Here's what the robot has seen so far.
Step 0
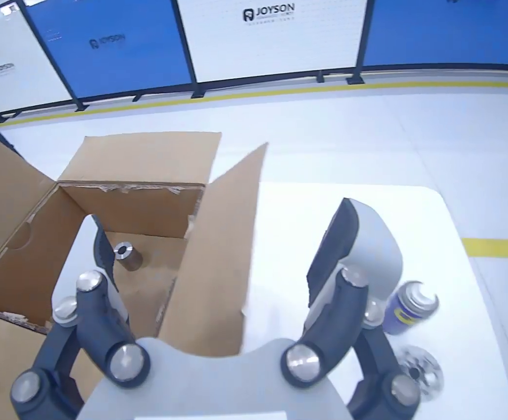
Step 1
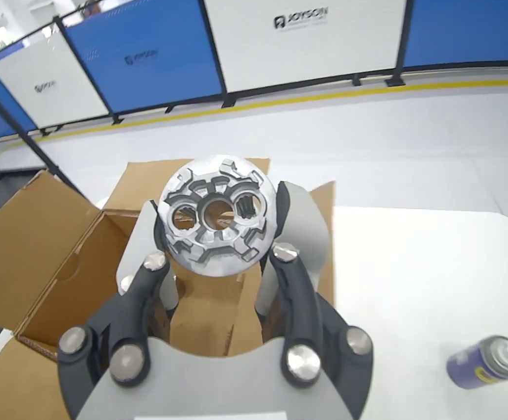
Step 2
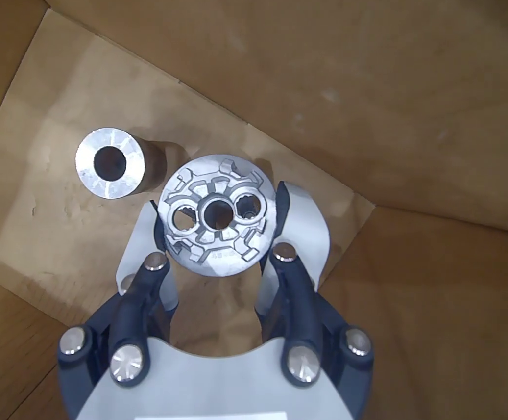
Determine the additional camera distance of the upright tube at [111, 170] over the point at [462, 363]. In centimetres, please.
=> Around 3.2 cm
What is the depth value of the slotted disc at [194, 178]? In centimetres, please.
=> Around 10.8 cm
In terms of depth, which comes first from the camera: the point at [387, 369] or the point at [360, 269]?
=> The point at [387, 369]
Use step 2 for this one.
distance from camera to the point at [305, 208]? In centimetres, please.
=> Around 10.7 cm
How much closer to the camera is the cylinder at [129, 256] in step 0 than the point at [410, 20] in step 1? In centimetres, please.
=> 125.9 cm
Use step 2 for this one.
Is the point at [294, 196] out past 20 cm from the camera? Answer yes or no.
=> No
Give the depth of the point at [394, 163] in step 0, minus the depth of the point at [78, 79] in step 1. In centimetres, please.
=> -79.2 cm
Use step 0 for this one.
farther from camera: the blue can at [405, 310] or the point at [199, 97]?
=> The point at [199, 97]
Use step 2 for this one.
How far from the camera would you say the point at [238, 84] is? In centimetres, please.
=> Around 11.1 cm
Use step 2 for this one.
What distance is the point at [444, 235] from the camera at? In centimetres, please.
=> Around 12.7 cm
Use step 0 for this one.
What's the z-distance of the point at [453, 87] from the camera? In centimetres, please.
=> Around 191.5 cm
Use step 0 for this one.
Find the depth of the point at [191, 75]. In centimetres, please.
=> Around 216.4 cm
